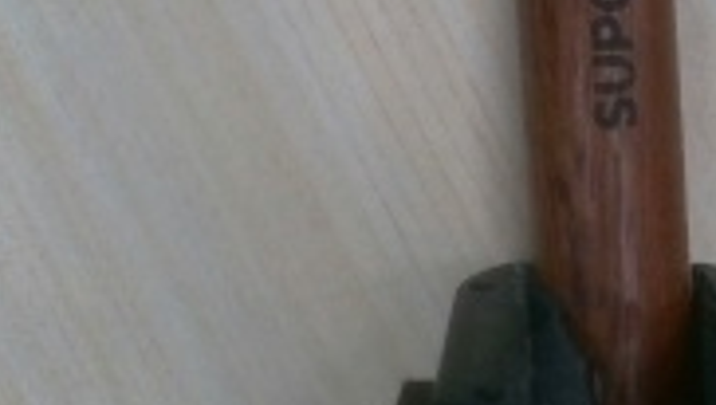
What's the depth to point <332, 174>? 11.6 cm
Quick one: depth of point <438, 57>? 11.4 cm
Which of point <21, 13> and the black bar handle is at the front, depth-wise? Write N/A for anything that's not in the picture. N/A
